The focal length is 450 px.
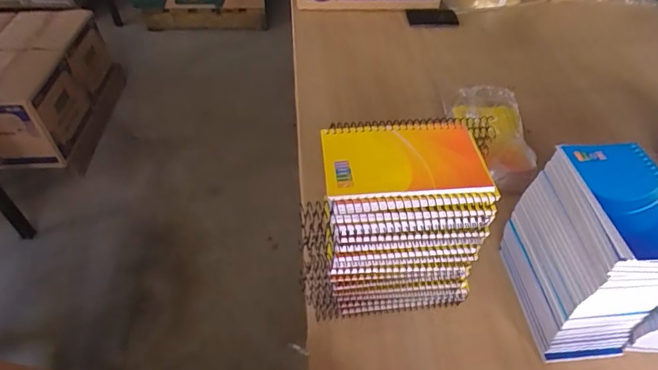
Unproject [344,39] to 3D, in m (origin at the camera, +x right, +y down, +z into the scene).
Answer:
(0.038, -0.352, 1.080)

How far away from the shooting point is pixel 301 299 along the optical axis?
1.645m

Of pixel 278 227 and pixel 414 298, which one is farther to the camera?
pixel 278 227

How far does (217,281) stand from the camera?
172.6cm

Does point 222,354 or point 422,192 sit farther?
point 222,354

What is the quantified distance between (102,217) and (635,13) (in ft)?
6.532

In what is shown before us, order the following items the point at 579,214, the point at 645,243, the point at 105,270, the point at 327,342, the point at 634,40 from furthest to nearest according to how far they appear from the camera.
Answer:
the point at 105,270
the point at 634,40
the point at 327,342
the point at 579,214
the point at 645,243

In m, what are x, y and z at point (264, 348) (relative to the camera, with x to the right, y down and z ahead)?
(-0.208, 0.534, 1.499)

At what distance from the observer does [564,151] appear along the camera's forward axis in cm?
43.4

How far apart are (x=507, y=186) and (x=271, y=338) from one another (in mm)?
1151

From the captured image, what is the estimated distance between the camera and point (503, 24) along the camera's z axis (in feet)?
3.179

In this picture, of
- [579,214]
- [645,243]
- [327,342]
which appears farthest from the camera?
[327,342]

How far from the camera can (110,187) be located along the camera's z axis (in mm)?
2048

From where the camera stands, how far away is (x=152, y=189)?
6.578 feet

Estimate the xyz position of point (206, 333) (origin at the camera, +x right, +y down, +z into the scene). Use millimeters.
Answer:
(-405, 495, 1544)

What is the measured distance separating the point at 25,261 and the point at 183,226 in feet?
1.955

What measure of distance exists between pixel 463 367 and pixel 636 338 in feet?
0.569

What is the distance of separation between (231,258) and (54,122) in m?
0.866

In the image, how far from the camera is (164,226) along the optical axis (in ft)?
6.155

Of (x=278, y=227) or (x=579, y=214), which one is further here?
(x=278, y=227)

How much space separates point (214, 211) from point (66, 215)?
629 millimetres

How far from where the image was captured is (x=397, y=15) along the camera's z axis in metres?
1.018

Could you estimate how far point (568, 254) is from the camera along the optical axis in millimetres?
415
